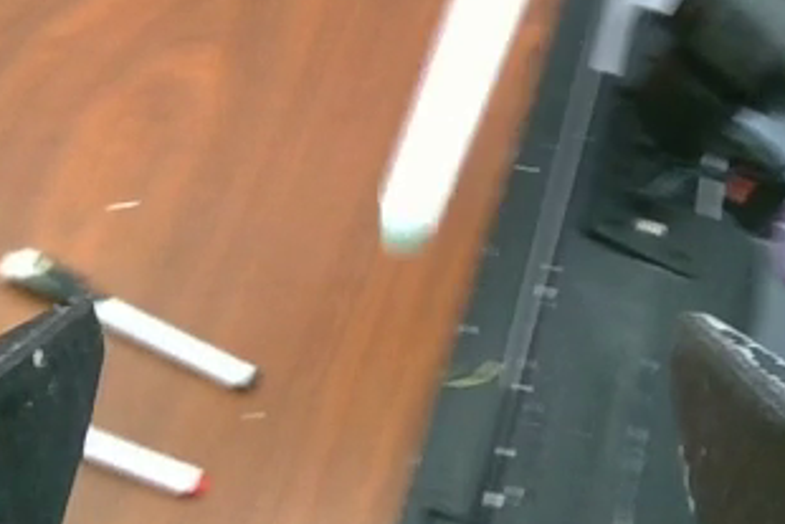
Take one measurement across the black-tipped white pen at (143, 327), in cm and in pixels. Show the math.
Physical size ≈ 11.4 cm
Endpoints: (3, 257), (255, 383)
Apparent size = √((255 − 3)² + (383 − 257)²) = 282 px
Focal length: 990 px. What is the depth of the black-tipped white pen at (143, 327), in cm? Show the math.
Distance from the camera = focal length × physical size ÷ apparent size = 990 × 11.4 ÷ 282 = 40.0 cm
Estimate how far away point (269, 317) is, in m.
0.436
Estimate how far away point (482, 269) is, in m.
0.498
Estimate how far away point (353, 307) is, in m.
0.456
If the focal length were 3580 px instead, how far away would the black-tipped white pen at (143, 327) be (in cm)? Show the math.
Distance from the camera = focal length × physical size ÷ apparent size = 3580 × 11.4 ÷ 282 = 144.7 cm
